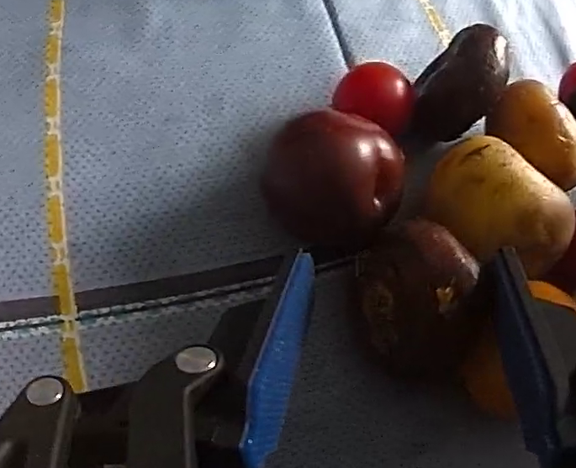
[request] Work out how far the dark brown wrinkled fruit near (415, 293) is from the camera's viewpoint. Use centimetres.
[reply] 11.9
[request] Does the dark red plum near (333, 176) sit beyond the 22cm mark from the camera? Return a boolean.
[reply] false
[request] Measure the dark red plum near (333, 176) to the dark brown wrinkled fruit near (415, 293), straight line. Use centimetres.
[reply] 3.5
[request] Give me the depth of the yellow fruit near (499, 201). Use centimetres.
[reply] 12.8
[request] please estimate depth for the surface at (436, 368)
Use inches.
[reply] 4.9
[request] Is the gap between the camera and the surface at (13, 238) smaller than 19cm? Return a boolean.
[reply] true
